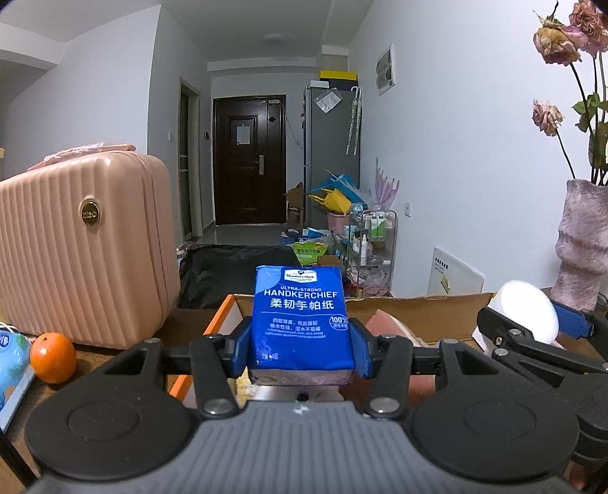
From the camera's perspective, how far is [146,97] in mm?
1971

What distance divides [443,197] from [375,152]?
116.3 centimetres

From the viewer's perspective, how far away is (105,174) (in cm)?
21.8

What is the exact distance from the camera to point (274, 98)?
4047 millimetres

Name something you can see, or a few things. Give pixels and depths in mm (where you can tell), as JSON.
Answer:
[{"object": "blue handkerchief tissue pack", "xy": [301, 323], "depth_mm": 139}, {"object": "open cardboard box", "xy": [418, 311], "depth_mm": 307}, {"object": "pink suitcase", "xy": [76, 247], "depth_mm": 234}, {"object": "sponge", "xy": [526, 311], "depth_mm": 136}, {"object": "orange", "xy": [53, 357]}]

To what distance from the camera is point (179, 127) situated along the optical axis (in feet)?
9.59

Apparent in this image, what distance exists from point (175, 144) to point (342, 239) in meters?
2.13

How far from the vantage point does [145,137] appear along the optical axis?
82.18 inches

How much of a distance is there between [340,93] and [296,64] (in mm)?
1750

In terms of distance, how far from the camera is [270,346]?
0.420 ft

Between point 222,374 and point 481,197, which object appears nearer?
point 222,374

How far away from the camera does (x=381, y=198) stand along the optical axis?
7.000 feet

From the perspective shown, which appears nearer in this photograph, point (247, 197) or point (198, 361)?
point (198, 361)

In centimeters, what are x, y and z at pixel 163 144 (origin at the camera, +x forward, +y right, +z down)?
(249.0, -140.4, -110.6)

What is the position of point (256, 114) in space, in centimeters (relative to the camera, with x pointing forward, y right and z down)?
(411.1, -73.0, -222.8)

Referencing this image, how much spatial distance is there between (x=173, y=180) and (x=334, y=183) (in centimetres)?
178.3

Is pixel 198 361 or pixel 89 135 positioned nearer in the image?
pixel 198 361

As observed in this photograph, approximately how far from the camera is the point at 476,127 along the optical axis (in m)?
0.91
